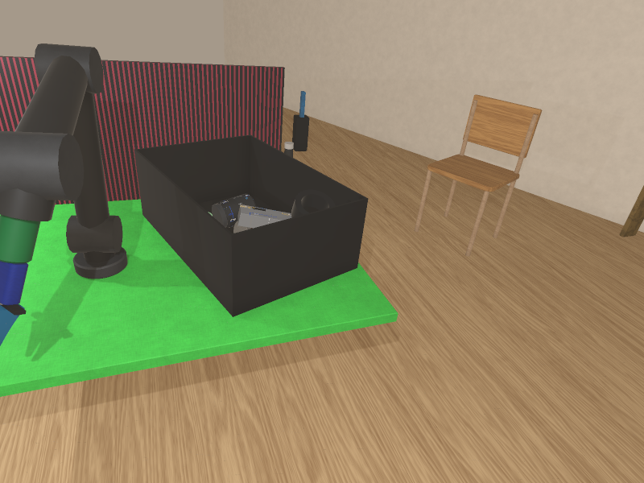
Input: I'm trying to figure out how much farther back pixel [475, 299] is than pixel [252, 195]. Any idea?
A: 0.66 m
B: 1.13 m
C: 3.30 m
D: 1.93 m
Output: A: 0.66 m
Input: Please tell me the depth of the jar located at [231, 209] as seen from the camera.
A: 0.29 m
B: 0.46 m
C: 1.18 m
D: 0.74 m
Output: C: 1.18 m
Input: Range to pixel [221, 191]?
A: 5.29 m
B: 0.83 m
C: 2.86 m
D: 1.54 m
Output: D: 1.54 m
